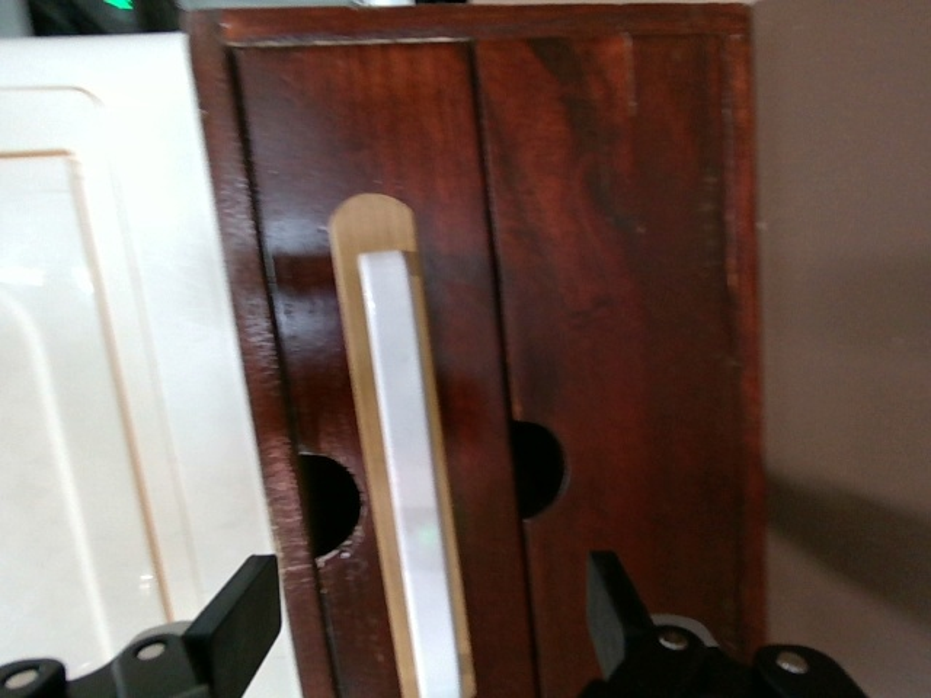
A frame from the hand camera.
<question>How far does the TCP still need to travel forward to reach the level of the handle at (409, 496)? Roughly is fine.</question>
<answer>2 centimetres</answer>
